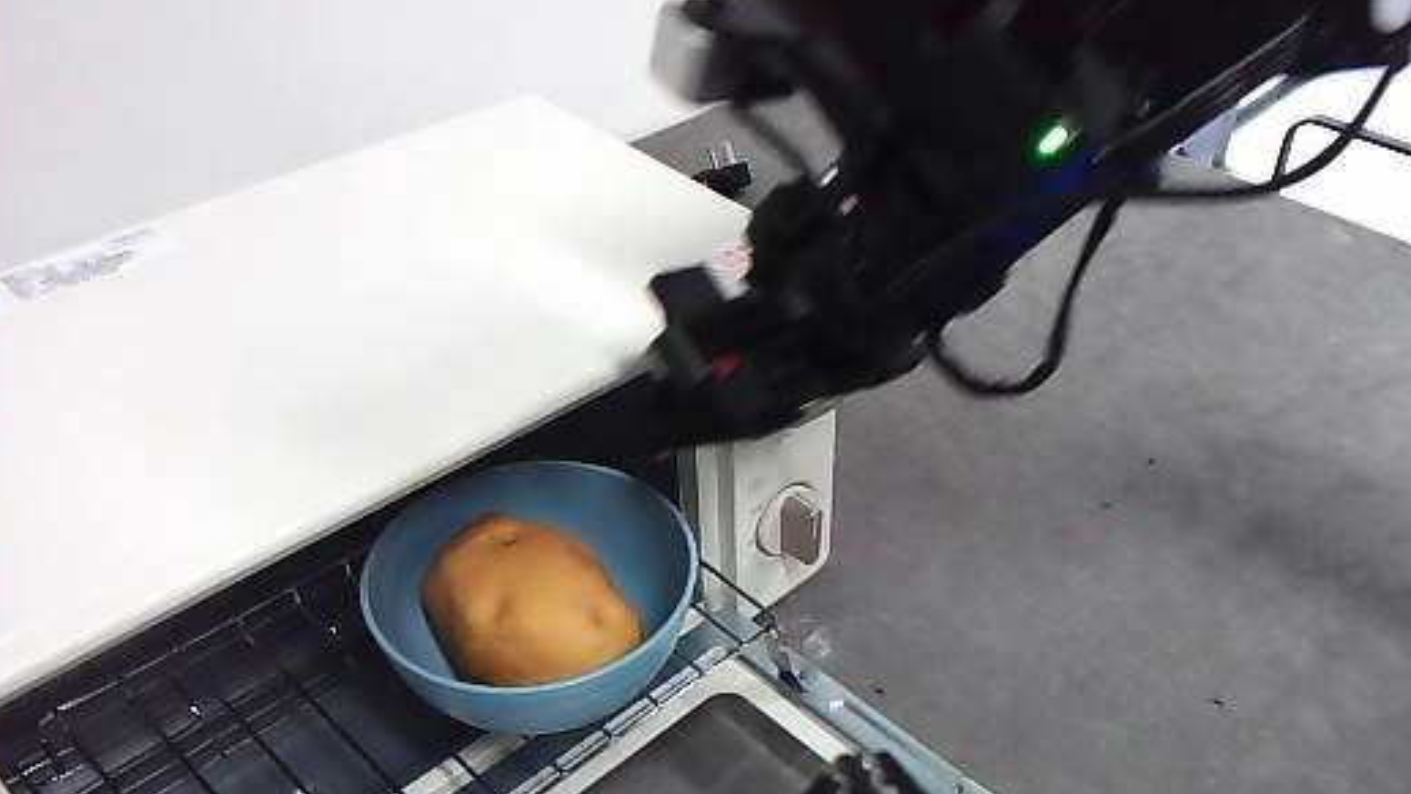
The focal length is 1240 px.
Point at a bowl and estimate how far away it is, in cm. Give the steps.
Pixel: (670, 577)
Endpoints: (528, 462), (528, 735)
Span in the image = 735 - 462 = 273 px
Actual span: about 11.5 cm
Distance = focal length * actual span / span in the image = 1240 * 11.5 / 273 = 52.2 cm
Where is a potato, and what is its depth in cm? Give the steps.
Pixel: (530, 598)
Endpoints: (446, 649), (598, 558)
Span in the image = sqrt((598 - 446)^2 + (649 - 558)^2) = 177 px
Actual span: about 6.5 cm
Distance = focal length * actual span / span in the image = 1240 * 6.5 / 177 = 45.5 cm
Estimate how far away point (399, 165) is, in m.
0.55
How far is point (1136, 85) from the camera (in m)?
0.34
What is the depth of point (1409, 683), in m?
0.63
